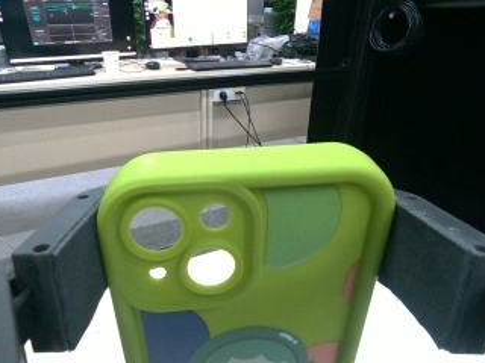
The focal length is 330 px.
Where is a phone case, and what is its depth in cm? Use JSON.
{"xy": [243, 277], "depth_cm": 8.3}
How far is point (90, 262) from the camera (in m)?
0.077
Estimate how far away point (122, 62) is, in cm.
171.6
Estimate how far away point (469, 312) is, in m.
0.064
